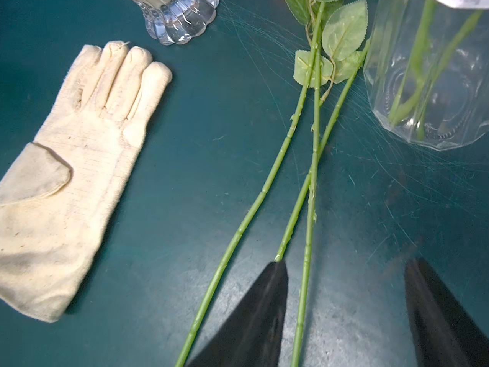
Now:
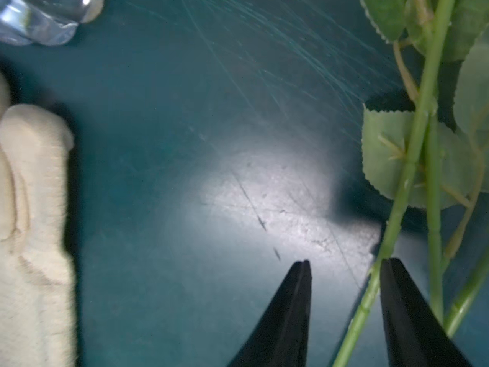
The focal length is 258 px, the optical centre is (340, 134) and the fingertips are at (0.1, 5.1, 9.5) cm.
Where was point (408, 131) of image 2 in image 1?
[309, 57]
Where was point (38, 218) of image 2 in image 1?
[140, 111]
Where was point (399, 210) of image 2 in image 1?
[305, 88]
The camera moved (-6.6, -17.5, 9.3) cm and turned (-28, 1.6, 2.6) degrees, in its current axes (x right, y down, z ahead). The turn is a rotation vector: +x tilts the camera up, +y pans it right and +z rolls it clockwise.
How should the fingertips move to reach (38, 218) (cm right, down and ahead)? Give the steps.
Same point in image 1: (140, 111)
Lens distortion: small
Without the rotation = (140, 111) rotated by (28, -1.6, -2.6) degrees = (86, -24)
Shift in y = -24 − 218 = -242 px
Pixels from centre = -24 − 134 = -158 px
Depth = (focal length × move down − pixels from centre × move ahead) / shift = (258 × (-17.5) − (-158) × 9.3) / (-242) = (-4515 − (-1469.4)) / (-242) = -3045.6 / (-242) = 12.6 cm
Right of the camera ≈ -14.8 cm
Down from the camera ≈ 3.9 cm
Offset = (right, down, depth) − fingertips = (-14.8, 3.9, 12.6) − (0.1, 5.1, 9.5) = (-14.9, -1.2, 3.1) cm
Between the fingers? no
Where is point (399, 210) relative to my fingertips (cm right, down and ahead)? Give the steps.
Same point in image 1: (305, 88)
Lens distortion: small
Without the rotation = (305, 88) rotated by (28, -1.6, -2.6) degrees = (282, -66)
Shift in y = -66 − 210 = -276 px
Pixels from centre = -66 − 134 = -200 px
Depth = (focal length × move down − pixels from centre × move ahead) / shift = (258 × (-17.5) − (-200) × 9.3) / (-276) = (-4515 − (-1860)) / (-276) = -2655 / (-276) = 9.6 cm
Right of the camera = (x − centre x) × depth / focal length = (399 − 340) × 9.6 / 258 = 2.2 cm
Down from the camera = (y − centre y) × depth / focal length = (210 − 134) × 9.6 / 258 = 2.8 cm
Offset = (right, down, depth) − fingertips = (2.2, 2.8, 9.6) − (0.1, 5.1, 9.5) = (2.1, -2.3, 0.1) cm
Between the fingers? no
